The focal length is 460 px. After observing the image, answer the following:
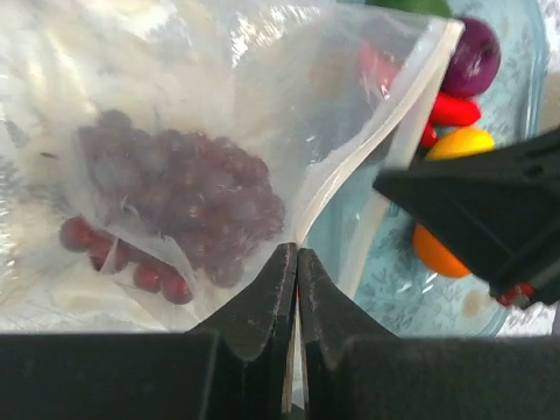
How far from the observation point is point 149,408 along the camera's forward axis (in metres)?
0.03

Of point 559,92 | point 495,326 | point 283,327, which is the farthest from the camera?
point 495,326

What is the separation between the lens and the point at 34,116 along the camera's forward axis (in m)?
0.28

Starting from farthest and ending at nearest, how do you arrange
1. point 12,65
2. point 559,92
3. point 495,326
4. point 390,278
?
point 495,326 → point 559,92 → point 390,278 → point 12,65

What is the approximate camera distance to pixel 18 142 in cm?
27.6

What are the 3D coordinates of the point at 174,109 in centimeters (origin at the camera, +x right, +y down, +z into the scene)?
(-7.0, -6.6, 30.3)

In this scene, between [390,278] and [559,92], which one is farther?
[559,92]

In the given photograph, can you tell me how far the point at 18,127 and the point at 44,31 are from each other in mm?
58

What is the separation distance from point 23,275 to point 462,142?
371 millimetres

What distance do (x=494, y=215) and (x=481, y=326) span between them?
16.54 inches

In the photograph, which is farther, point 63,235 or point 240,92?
point 240,92

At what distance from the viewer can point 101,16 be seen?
276mm

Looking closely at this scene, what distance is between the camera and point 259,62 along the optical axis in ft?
1.04

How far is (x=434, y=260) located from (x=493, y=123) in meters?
0.20

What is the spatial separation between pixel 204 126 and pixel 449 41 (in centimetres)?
16.6

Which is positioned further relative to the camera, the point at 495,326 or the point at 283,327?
the point at 495,326

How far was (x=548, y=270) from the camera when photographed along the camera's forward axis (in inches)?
8.07

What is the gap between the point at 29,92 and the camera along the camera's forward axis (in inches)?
10.80

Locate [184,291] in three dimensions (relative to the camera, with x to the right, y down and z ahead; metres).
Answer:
(-0.065, 0.055, 0.314)

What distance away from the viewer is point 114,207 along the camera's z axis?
0.29 metres

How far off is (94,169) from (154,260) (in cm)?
6.9

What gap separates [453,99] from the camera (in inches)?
17.02

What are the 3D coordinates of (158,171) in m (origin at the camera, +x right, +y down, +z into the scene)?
(-0.079, -0.025, 0.301)
